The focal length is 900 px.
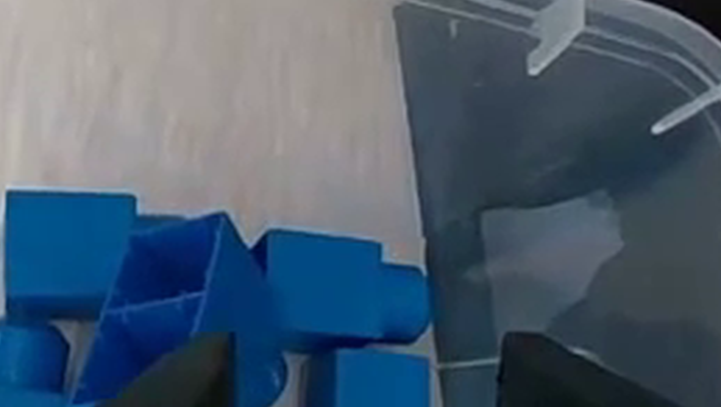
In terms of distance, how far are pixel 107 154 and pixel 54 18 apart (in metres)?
0.053

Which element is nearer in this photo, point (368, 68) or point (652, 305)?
point (652, 305)

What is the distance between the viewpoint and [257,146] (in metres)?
0.321

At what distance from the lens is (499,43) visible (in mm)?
196

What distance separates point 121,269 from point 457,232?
138 mm

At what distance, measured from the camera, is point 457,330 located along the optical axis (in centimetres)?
32.6

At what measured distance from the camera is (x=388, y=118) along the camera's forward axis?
0.344m

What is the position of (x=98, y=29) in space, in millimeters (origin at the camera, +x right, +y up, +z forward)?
(-93, 62, 311)

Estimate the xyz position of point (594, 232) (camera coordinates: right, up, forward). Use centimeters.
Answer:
(6.5, -0.8, 26.2)

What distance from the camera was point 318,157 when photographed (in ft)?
1.078

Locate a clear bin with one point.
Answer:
[585,73]

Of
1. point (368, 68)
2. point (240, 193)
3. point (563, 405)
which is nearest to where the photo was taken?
point (563, 405)

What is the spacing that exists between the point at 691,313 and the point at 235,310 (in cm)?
11.0

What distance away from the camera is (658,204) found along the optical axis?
0.226 metres

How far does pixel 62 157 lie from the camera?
0.962 ft

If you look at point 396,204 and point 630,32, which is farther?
point 396,204

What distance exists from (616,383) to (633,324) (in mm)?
155

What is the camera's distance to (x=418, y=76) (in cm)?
35.3
